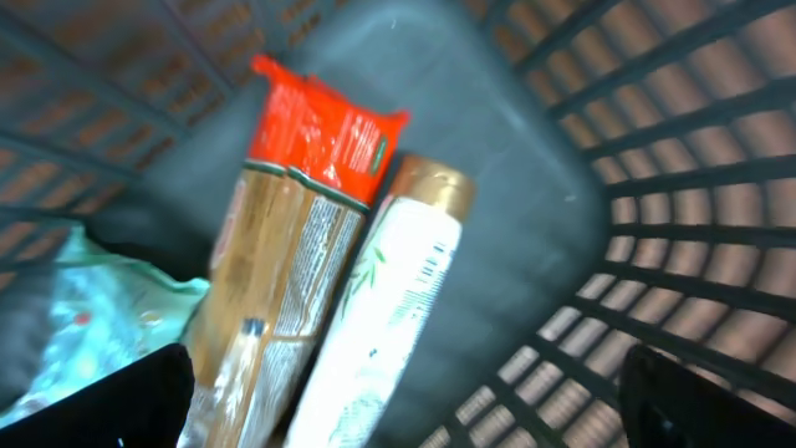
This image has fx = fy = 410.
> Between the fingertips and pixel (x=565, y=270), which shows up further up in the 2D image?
Pixel (x=565, y=270).
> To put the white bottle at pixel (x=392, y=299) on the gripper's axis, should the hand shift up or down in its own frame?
Down.
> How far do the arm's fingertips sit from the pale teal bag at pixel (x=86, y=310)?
19.8 centimeters.
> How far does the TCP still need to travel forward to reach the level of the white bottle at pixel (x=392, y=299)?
10.3 centimeters.
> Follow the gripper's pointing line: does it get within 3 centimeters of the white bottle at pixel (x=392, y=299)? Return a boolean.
False
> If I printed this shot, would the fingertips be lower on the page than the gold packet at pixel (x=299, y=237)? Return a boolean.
True.
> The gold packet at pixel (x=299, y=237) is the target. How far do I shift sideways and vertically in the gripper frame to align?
Left 5.1 centimeters / down 2.5 centimeters.
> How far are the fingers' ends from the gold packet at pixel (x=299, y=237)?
12.8 centimeters.
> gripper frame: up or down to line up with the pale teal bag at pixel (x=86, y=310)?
Down.
